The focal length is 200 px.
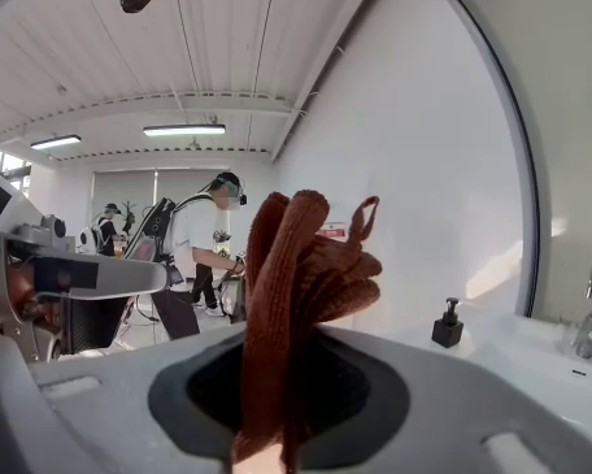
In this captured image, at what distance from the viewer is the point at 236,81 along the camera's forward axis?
189.0 cm

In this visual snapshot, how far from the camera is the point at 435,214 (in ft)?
2.687

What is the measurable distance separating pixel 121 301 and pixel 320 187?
2.081 metres

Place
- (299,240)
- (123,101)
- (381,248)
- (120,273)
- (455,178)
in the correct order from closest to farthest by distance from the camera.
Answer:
(299,240) < (120,273) < (455,178) < (381,248) < (123,101)

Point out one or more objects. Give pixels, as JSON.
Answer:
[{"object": "dispenser", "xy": [449, 325]}]

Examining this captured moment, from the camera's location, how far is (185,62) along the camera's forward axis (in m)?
1.443

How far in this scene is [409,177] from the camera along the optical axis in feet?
3.123

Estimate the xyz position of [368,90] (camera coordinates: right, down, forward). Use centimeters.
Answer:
(54.7, -105.0, 118.0)

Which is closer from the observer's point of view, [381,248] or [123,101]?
[381,248]

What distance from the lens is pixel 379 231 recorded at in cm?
120.4

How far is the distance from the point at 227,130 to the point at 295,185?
5.138 ft

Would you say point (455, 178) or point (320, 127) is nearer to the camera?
point (455, 178)

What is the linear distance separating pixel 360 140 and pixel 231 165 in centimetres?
303.5

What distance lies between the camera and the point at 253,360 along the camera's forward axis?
2.73 inches

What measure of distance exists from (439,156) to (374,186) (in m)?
0.500

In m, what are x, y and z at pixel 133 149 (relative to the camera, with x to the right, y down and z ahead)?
(-3.285, -1.753, 2.966)

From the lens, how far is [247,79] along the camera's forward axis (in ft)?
6.218

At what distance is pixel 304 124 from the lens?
245.7cm
